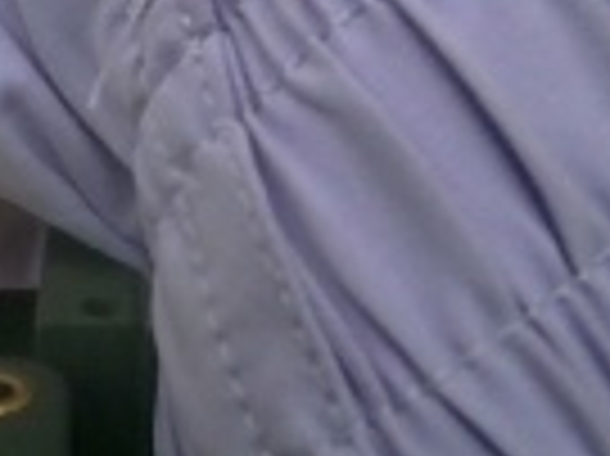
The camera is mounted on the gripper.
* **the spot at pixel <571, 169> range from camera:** 6.8 cm
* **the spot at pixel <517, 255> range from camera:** 6.7 cm
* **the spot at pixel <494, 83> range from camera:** 6.6 cm
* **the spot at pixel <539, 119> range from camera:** 6.7 cm
